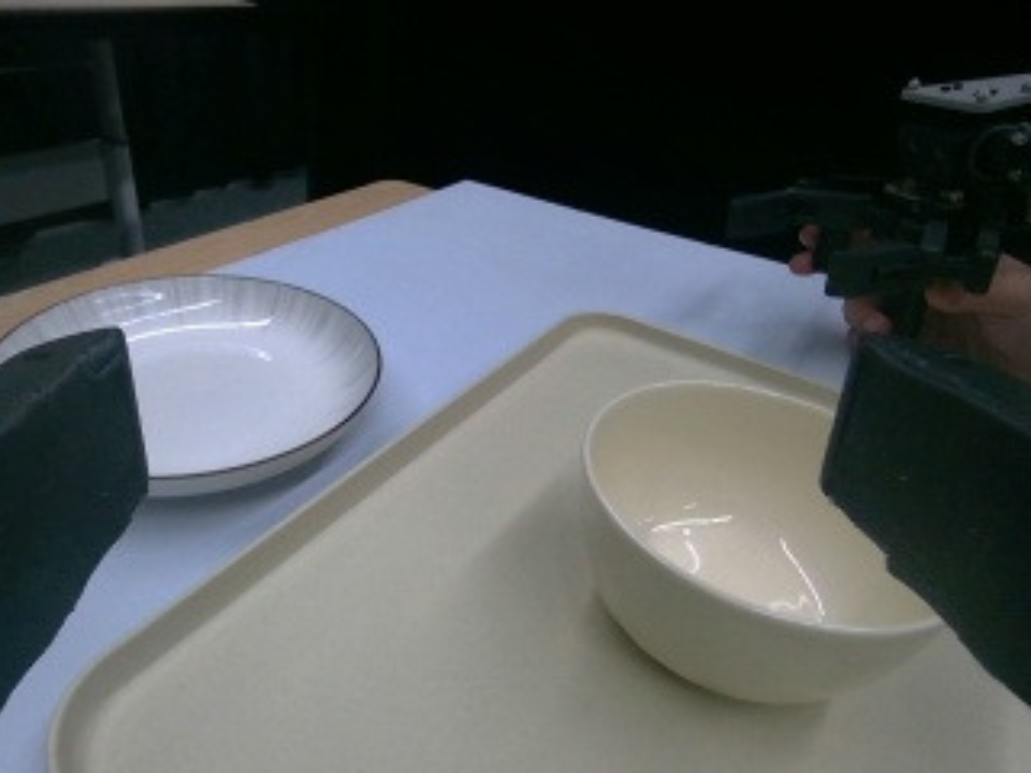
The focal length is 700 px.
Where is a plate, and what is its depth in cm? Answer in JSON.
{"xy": [256, 359], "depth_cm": 38.0}
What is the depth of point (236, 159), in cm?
258.4
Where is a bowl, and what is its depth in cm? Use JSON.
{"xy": [713, 481], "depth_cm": 29.0}
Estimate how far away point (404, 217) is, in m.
0.61
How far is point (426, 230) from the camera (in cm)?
58.9
